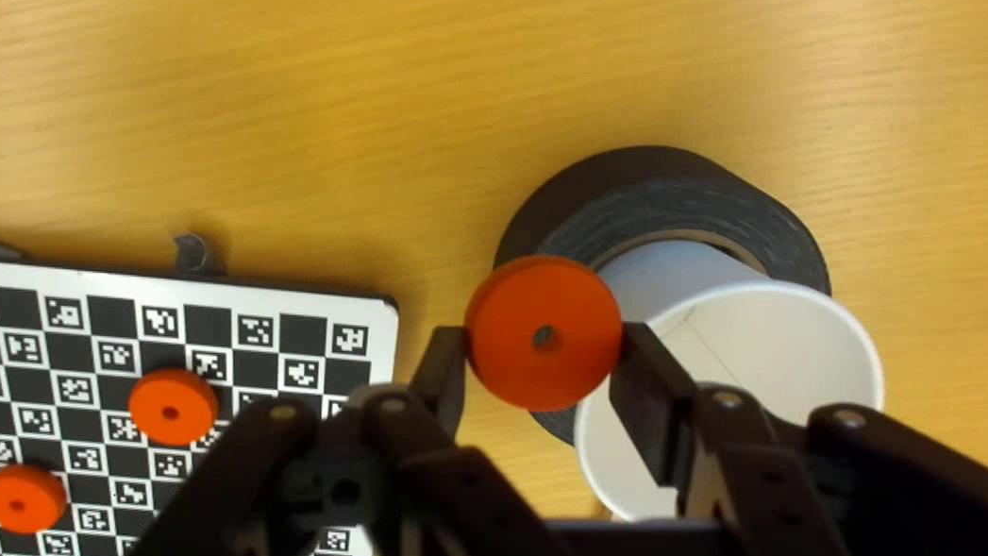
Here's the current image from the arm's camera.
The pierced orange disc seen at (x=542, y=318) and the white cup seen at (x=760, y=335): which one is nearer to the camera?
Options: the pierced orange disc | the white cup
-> the pierced orange disc
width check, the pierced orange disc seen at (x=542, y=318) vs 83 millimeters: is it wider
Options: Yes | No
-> No
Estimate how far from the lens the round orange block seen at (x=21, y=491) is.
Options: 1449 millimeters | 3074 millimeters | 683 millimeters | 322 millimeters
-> 322 millimeters
